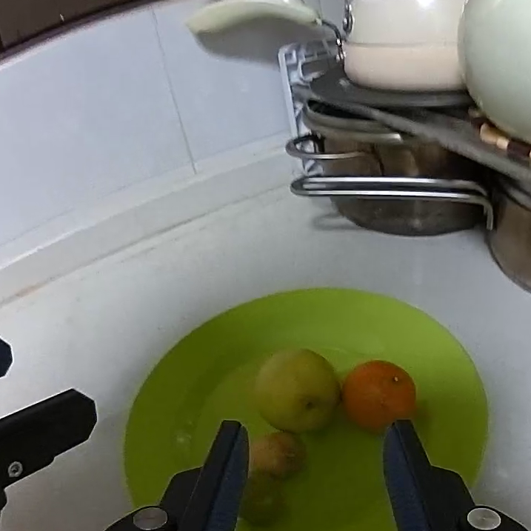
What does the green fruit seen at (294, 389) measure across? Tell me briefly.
Probably around 4.8 cm.

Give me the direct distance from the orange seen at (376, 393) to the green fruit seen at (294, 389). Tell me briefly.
Around 4.4 cm, point to point.

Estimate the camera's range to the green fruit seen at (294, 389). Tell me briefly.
I'd estimate 24.3 cm.

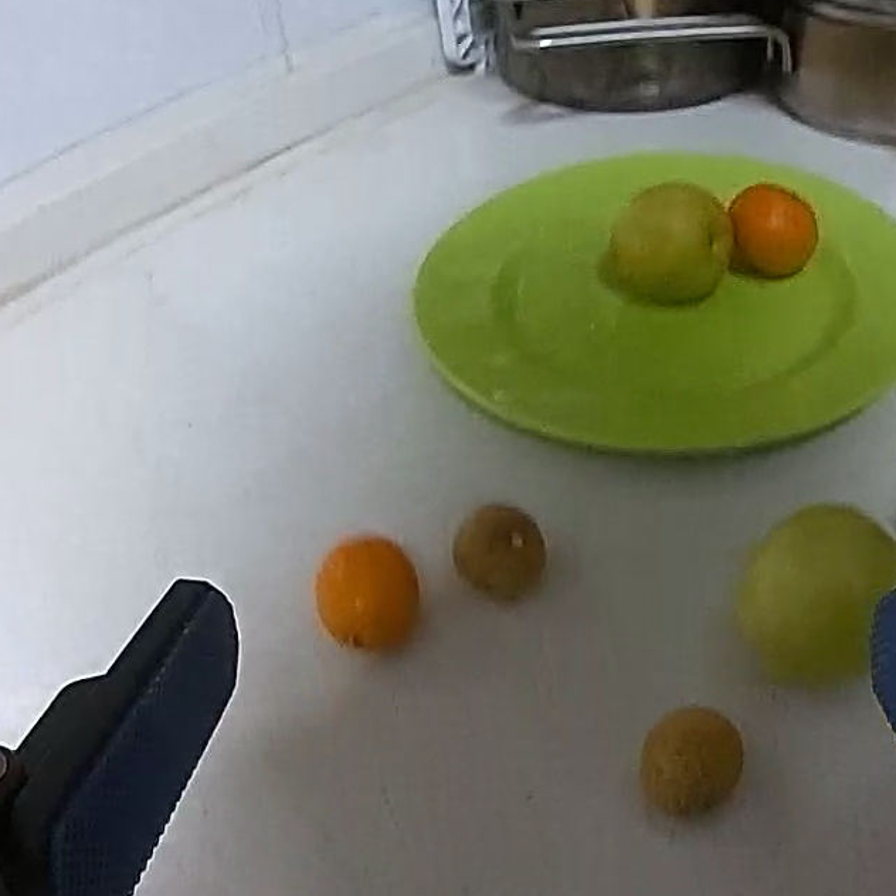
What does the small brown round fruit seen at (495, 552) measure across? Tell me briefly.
Probably around 2.8 cm.

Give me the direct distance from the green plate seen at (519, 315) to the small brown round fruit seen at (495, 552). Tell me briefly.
Around 14.3 cm, point to point.

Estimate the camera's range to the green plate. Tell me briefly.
I'd estimate 37.4 cm.

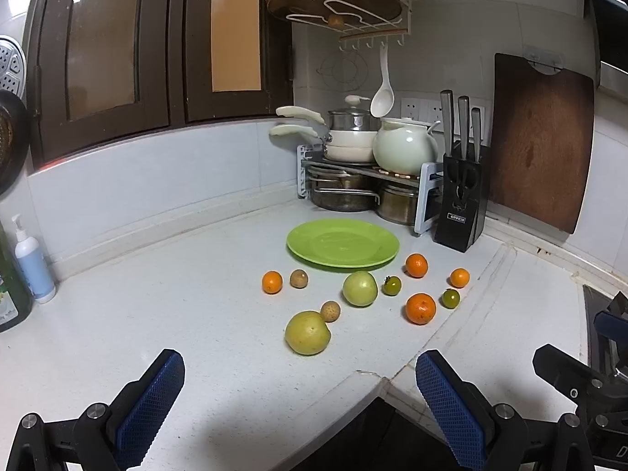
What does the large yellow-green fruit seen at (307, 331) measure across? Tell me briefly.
Probably around 4.7 cm.

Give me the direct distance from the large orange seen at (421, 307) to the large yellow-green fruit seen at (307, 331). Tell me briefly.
Around 15.7 cm, point to point.

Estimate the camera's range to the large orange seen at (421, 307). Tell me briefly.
I'd estimate 33.9 cm.

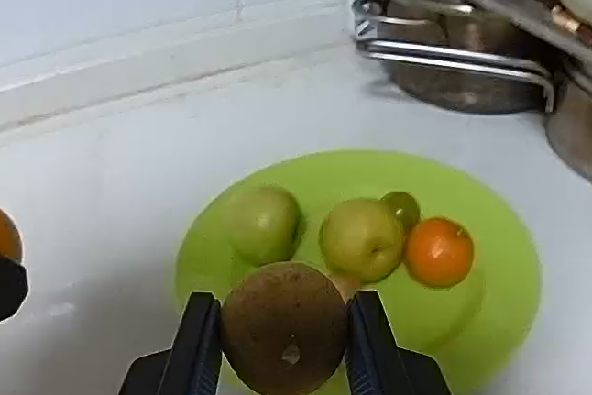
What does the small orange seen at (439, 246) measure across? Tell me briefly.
Probably around 4.0 cm.

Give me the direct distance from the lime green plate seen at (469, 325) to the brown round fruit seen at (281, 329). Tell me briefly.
Around 22.2 cm, point to point.

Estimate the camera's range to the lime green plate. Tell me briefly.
I'd estimate 29.1 cm.

